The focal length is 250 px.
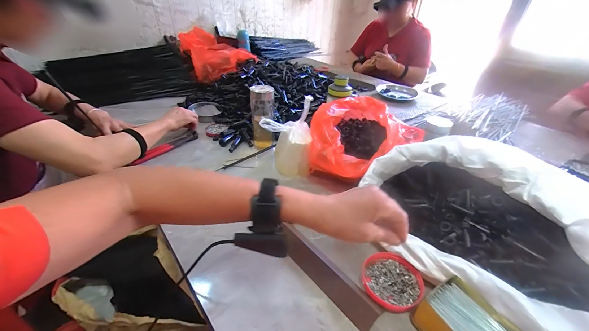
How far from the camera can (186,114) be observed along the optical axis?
787 millimetres

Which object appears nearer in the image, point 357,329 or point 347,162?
point 357,329

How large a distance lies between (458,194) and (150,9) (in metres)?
1.522

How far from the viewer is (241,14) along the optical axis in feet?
5.094

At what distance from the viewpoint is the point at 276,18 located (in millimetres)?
1721

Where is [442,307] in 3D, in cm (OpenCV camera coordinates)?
(20.6, 19.8, 35.1)

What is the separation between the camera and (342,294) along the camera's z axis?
386 millimetres

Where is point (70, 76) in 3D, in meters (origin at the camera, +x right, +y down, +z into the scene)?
(-0.999, -0.398, 1.124)

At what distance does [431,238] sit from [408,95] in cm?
87.3

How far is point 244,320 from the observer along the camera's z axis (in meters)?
0.365

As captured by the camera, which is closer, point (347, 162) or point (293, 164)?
point (347, 162)

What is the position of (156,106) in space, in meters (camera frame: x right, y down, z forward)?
(-0.555, -0.239, 1.013)

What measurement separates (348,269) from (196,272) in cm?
25.5

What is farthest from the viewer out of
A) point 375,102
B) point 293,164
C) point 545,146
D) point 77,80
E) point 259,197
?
point 77,80

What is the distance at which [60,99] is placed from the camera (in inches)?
32.62

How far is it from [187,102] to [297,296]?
85.9 centimetres

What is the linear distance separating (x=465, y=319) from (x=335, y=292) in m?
0.175

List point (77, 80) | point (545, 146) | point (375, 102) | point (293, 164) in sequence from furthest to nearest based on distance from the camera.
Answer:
point (77, 80) → point (545, 146) → point (375, 102) → point (293, 164)

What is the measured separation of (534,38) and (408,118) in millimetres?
1358

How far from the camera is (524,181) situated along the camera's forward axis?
1.277 feet

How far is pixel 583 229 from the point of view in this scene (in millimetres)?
304

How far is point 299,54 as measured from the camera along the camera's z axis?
180.9 cm

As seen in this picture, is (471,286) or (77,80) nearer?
(471,286)
